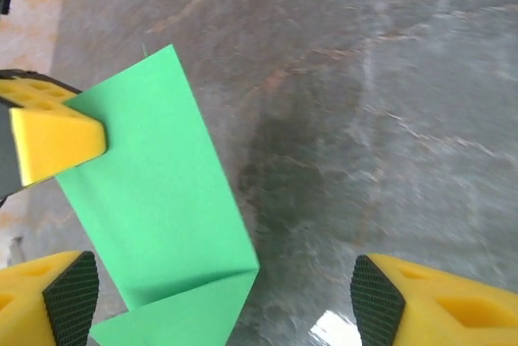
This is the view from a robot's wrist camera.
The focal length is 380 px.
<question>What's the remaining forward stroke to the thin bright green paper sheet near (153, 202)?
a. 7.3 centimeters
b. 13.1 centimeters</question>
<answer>a</answer>
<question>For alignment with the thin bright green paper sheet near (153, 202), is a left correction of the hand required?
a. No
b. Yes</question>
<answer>b</answer>
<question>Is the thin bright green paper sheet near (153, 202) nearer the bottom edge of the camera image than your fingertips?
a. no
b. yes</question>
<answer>a</answer>
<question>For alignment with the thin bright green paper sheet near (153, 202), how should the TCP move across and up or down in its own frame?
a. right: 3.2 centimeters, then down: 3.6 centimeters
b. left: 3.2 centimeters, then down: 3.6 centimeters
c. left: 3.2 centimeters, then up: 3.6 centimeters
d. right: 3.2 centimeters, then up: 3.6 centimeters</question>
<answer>b</answer>
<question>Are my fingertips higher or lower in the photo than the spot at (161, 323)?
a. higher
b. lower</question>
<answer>a</answer>
